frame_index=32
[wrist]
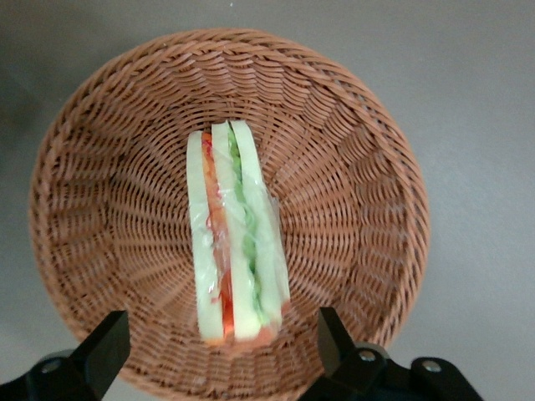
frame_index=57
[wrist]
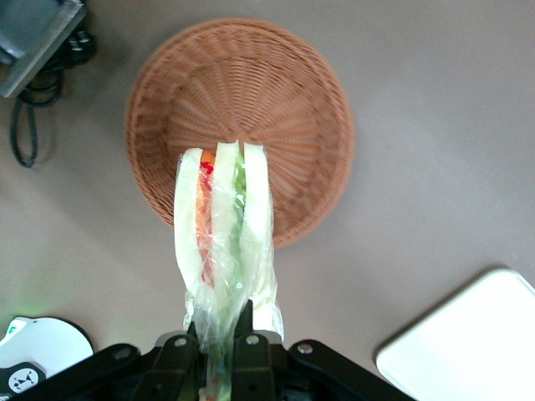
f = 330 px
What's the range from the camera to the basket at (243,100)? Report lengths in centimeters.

43.2

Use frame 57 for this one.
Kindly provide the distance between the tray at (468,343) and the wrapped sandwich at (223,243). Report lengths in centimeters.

54.5

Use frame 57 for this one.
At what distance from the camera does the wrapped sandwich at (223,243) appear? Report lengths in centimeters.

14.5

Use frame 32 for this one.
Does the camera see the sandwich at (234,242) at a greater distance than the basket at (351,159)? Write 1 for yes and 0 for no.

0

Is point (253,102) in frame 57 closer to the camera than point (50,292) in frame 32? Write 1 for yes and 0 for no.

0

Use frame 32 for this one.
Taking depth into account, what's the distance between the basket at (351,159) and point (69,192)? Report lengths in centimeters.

22.0

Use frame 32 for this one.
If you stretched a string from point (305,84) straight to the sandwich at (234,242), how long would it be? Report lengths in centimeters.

11.7

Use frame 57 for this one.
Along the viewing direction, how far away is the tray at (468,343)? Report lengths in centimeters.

51.8

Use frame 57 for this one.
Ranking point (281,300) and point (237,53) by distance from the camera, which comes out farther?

point (281,300)

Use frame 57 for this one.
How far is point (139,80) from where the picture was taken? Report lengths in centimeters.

40.0

